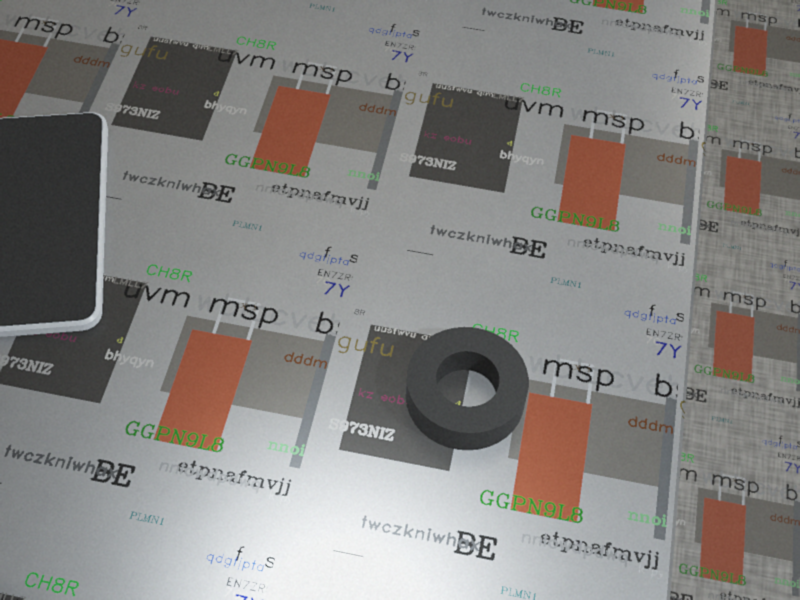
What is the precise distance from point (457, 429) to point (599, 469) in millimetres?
75

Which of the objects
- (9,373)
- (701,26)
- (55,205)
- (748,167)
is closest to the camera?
(9,373)

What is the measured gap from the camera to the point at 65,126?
70.7 cm

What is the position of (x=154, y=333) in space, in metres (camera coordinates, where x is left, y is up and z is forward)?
(0.130, -0.018, 0.639)

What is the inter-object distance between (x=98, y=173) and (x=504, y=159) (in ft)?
0.770

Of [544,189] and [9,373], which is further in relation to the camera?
[544,189]

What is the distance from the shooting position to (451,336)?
62.0 cm

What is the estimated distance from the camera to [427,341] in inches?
24.33

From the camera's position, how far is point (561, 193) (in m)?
0.699

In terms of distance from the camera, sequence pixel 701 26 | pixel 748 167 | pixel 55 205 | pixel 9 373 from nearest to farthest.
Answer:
pixel 9 373, pixel 55 205, pixel 701 26, pixel 748 167

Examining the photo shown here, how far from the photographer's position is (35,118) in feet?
2.327

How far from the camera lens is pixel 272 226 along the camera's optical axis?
0.680m

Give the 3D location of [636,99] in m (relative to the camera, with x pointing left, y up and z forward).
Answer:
(-0.145, 0.123, 0.741)

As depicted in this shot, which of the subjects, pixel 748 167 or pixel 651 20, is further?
pixel 748 167

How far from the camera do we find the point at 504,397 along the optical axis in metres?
0.601

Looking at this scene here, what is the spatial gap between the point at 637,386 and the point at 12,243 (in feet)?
1.130

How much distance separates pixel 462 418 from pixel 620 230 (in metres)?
0.163

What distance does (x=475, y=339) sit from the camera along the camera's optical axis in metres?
0.620

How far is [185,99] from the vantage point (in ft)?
2.401

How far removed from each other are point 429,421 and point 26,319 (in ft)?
0.718

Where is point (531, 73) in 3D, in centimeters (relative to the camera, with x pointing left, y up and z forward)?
(-8.2, 14.1, 75.1)

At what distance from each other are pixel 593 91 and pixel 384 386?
0.806 feet
